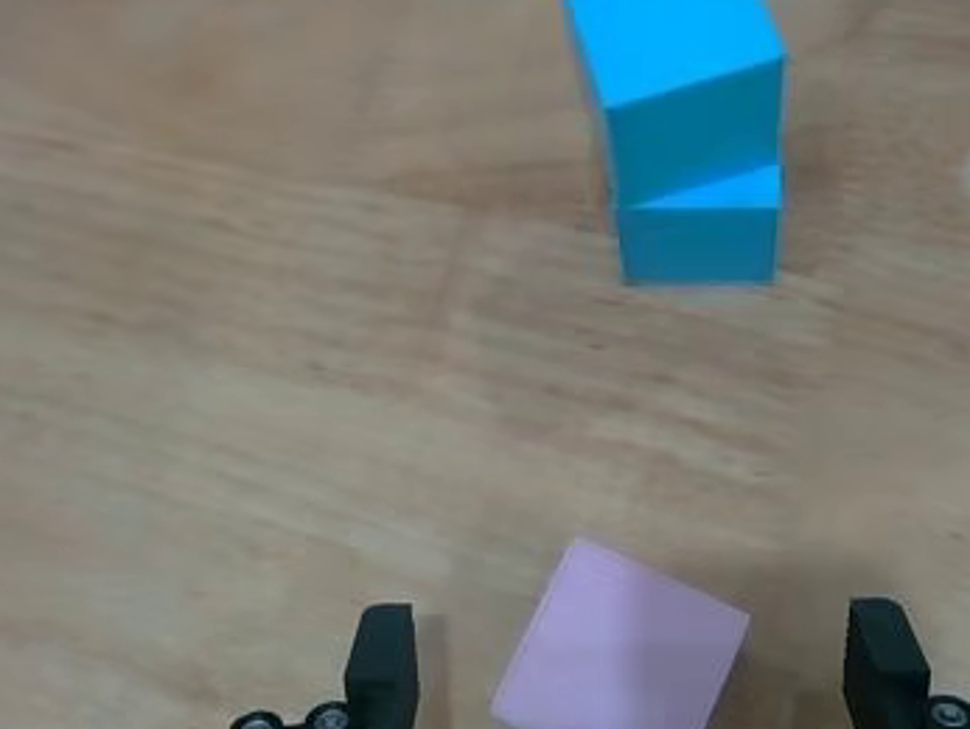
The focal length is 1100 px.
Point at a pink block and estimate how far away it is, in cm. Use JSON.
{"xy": [623, 668], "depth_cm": 16.5}
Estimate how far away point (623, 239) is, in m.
0.21
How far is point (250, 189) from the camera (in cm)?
24.8
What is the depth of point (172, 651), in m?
0.21
